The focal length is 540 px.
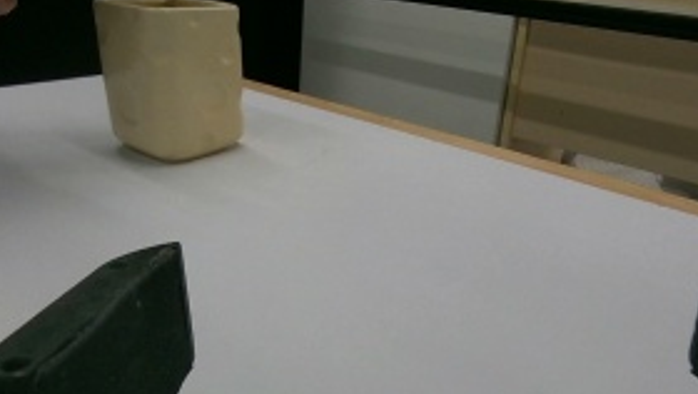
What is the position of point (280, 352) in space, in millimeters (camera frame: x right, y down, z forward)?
(-29, 66, 227)

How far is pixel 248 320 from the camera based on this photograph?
0.811 feet

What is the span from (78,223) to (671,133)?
1397 millimetres

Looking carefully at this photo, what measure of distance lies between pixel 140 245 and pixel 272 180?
11.8cm

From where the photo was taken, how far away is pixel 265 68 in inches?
67.91

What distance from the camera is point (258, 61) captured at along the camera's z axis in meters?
1.688

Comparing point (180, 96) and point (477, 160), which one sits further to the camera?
point (477, 160)

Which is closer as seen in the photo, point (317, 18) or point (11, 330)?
point (11, 330)

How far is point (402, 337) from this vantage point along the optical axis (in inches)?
9.40

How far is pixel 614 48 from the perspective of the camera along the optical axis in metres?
1.334

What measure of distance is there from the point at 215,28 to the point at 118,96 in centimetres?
8.9

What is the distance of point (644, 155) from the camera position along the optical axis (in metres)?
1.380

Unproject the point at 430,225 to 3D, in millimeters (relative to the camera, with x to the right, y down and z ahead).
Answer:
(52, 18, 343)

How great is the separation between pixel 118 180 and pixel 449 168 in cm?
24.7

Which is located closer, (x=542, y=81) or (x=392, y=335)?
(x=392, y=335)

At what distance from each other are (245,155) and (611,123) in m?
1.246

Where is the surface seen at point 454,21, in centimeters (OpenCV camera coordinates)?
(30.7, -50.5, 156.9)

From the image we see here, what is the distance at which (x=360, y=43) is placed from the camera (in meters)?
1.797

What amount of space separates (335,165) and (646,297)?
0.247 metres

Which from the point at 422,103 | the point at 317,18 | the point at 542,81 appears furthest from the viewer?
the point at 317,18

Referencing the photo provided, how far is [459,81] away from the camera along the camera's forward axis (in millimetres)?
1612

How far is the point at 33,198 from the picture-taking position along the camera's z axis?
1.172 feet

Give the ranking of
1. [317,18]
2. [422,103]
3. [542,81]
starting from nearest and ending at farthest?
[542,81] < [422,103] < [317,18]
